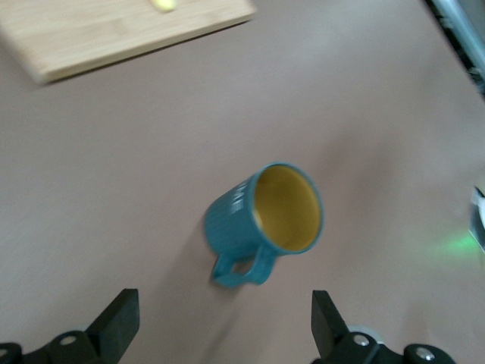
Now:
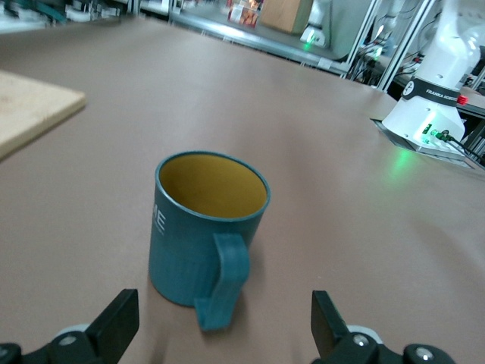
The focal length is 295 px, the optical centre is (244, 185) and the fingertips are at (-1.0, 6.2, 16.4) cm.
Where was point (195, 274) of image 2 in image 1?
[232, 246]
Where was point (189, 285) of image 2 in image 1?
[223, 247]
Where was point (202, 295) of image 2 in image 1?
[227, 257]
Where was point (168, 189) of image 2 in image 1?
[259, 179]
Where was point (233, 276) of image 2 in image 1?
[252, 276]
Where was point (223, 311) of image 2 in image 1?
[234, 282]
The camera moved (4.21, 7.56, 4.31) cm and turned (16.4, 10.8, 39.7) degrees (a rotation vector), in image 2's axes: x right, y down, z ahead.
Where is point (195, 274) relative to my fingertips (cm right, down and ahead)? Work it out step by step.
Match in image 1: (232, 246)
Lens distortion: small
With the camera's turn undone = (232, 246) rotated by (-16.4, -10.8, -39.7) degrees = (253, 349)
Shift in y = 349 - 274 = 75 px
Pixels from centre = 349 - 185 = 164 px
Depth = (focal length · move down - pixels from centre · move ahead) / shift = (295 · 7.56 - 164 · 4.31) / 75 = (2230.2 - 706.84) / 75 = 1523.36 / 75 = 20.3 cm
Right of the camera = (x - centre x) · depth / focal length = (195 - 244) · 20.3 / 295 = -3.4 cm
Down from the camera = (y - centre y) · depth / focal length = (274 - 185) · 20.3 / 295 = 6.1 cm
From the fingertips = (right, down, depth) - fingertips = (-3.4, 6.1, 20.3) - (-1.0, 6.2, 16.4) = (-2.4, -0.1, 3.9) cm
Between the fingers? no
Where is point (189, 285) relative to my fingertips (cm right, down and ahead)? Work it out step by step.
Match in image 1: (223, 247)
Lens distortion: small
With the camera's turn undone = (223, 247) rotated by (-16.4, -10.8, -39.7) degrees = (246, 358)
Shift in y = 358 - 285 = 73 px
Pixels from centre = 358 - 185 = 173 px
Depth = (focal length · move down - pixels from centre · move ahead) / shift = (295 · 7.56 - 173 · 4.31) / 73 = (2230.2 - 745.63) / 73 = 1484.57 / 73 = 20.3 cm
Right of the camera = (x - centre x) · depth / focal length = (189 - 244) · 20.3 / 295 = -3.8 cm
Down from the camera = (y - centre y) · depth / focal length = (285 - 185) · 20.3 / 295 = 6.9 cm
From the fingertips = (right, down, depth) - fingertips = (-3.8, 6.9, 20.3) - (-1.0, 6.2, 16.4) = (-2.8, 0.7, 3.9) cm
Between the fingers? no
